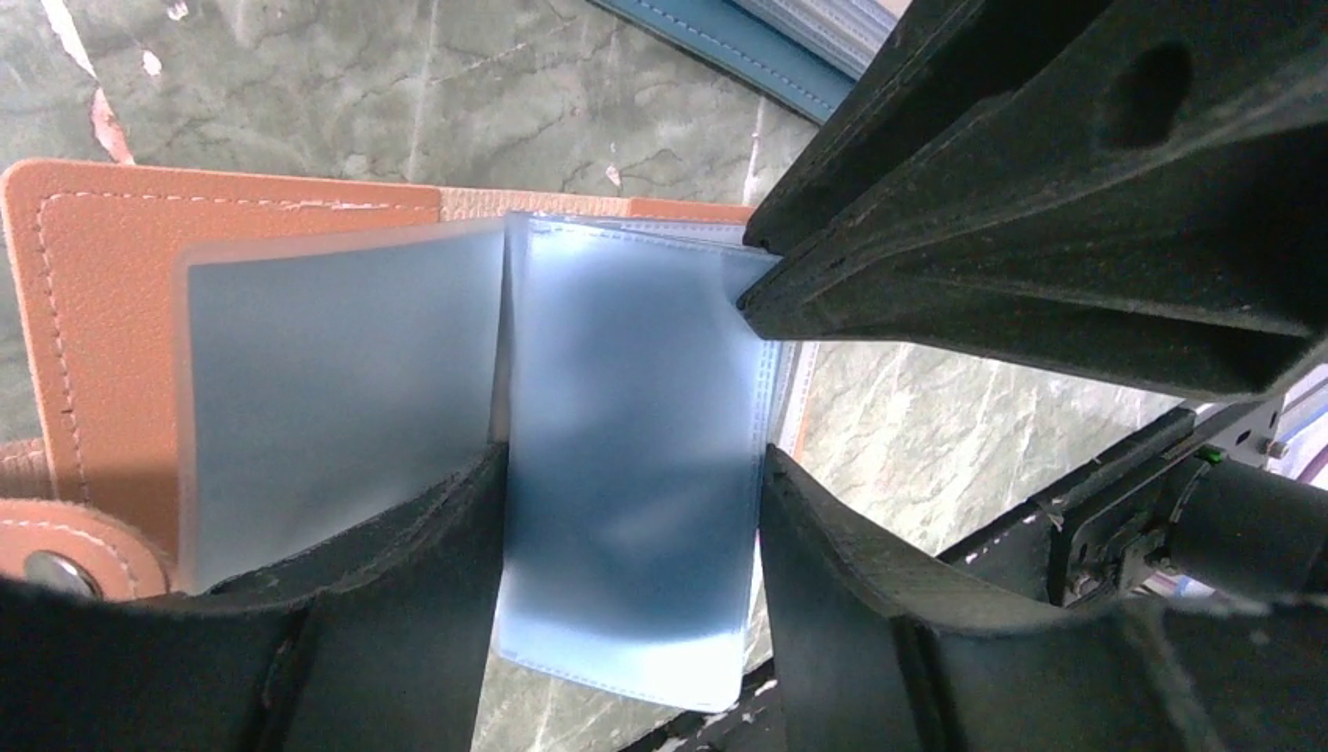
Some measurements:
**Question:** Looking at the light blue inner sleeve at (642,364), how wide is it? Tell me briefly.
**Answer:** Around 49 millimetres across.

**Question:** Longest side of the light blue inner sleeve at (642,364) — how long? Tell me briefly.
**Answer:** Around 94 millimetres long.

